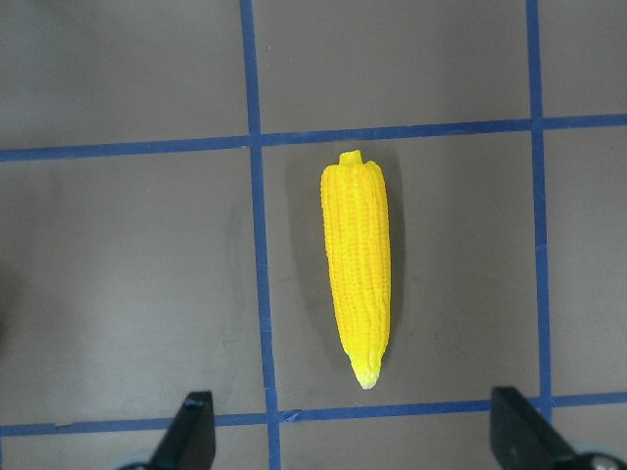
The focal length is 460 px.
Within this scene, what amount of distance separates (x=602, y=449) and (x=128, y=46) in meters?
0.532

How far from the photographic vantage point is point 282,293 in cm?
38.6

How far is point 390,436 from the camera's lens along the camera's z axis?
1.293 feet

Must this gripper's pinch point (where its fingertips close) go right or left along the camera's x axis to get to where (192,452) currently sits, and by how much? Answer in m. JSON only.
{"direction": "left", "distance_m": 0.045}

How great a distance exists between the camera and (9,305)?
38.8 centimetres

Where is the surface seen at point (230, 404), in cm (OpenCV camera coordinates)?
(-7.3, 14.5, 39.3)

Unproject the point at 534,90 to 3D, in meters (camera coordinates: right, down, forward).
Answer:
(0.182, -0.121, 0.376)

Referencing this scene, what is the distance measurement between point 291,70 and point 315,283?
17.8 centimetres

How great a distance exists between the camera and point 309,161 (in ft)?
1.244

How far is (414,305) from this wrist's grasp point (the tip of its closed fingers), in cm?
23.8

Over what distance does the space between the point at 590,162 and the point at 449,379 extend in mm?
218

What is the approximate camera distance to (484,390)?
0.391 meters

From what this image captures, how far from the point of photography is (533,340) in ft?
1.275

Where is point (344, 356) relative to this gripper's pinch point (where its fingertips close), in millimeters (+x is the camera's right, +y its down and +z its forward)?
(13, 45, 229)

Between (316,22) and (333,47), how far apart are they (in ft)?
0.081

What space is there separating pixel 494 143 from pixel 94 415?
413mm

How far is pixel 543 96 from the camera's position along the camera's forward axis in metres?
0.376

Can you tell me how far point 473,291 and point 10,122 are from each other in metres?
0.414

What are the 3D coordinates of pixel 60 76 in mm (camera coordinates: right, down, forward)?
(-211, -133, 376)

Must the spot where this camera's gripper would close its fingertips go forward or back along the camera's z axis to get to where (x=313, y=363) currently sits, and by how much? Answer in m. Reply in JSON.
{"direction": "forward", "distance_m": 0.230}

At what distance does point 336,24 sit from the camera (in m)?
0.373

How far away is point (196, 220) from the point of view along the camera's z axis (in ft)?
1.255
